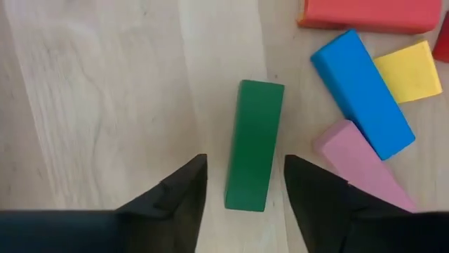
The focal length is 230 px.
Operator: Measure the blue block @ (x=342, y=60) for me, longest side.
Robot: 7.4 cm
Operator: The green block @ (x=261, y=95) — how wide is it in reality?
Robot: 2.2 cm
Operator: How long is the green block @ (x=261, y=95), as best you can tell?
Robot: 6.9 cm
